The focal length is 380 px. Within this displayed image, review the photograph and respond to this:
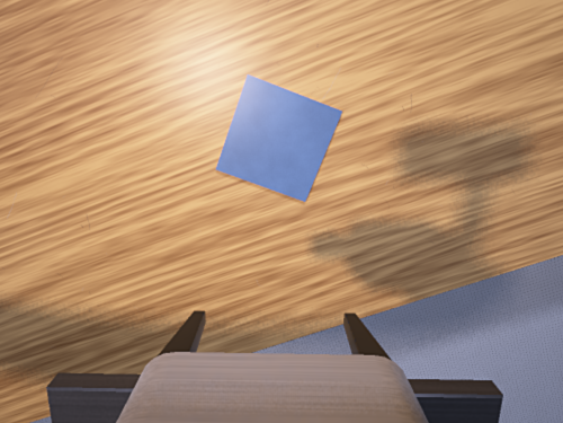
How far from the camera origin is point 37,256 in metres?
0.438

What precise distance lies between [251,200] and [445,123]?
221 mm

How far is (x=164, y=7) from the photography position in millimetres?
362

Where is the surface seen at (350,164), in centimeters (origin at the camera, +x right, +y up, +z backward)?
(7.5, 5.2, -41.3)

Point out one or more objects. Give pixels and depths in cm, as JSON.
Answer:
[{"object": "tile", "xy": [277, 138], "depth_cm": 39.7}]

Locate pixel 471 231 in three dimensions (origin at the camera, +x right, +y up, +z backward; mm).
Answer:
(216, -23, -439)

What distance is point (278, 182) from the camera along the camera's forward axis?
0.411 meters

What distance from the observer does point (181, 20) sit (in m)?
0.366

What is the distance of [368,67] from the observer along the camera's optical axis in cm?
38.3

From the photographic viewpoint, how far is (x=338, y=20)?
1.213ft

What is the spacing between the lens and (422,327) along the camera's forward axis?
122.5cm

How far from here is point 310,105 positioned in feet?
1.272
